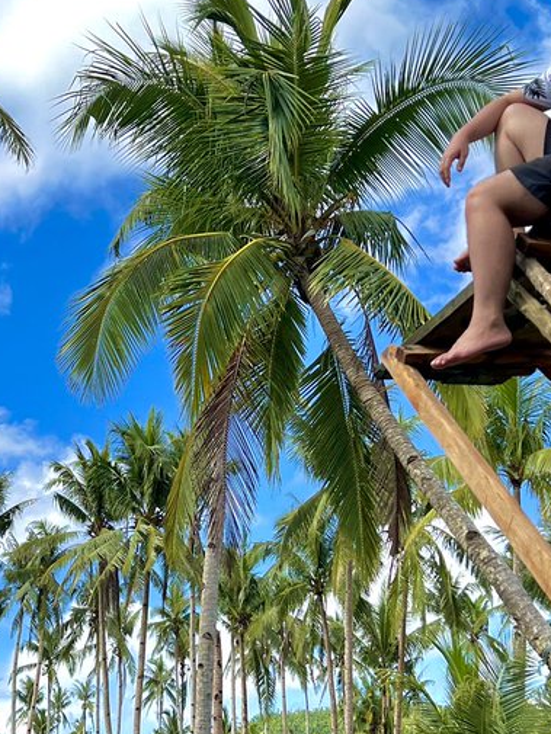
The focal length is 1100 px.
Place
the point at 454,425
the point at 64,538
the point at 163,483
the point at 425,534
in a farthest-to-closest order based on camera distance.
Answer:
the point at 64,538, the point at 163,483, the point at 425,534, the point at 454,425

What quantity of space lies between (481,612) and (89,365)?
1604cm

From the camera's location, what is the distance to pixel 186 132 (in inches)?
506

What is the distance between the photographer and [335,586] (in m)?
24.4

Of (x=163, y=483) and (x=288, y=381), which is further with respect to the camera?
(x=163, y=483)

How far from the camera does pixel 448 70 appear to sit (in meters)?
13.1

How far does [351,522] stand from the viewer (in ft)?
44.4

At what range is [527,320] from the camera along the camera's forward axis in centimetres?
428

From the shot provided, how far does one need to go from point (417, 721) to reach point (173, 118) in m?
9.48

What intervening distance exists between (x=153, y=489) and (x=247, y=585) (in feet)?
29.3

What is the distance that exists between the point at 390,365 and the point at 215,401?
28.6ft

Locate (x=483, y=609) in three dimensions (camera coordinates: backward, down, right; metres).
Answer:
(-27.27, 5.95, 5.02)

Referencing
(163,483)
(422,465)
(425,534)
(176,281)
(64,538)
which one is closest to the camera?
(422,465)

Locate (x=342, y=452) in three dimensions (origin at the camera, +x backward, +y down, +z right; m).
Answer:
(-13.14, 1.02, 0.77)

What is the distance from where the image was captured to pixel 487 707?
50.6ft

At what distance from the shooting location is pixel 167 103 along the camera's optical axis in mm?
12999

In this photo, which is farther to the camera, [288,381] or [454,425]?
[288,381]

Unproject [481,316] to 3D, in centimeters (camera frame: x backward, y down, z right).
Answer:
(-405, -17, 72)

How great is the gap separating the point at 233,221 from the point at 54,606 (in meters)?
34.6

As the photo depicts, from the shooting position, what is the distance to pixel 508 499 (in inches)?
150

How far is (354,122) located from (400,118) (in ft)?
1.73

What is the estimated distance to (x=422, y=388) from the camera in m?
4.46
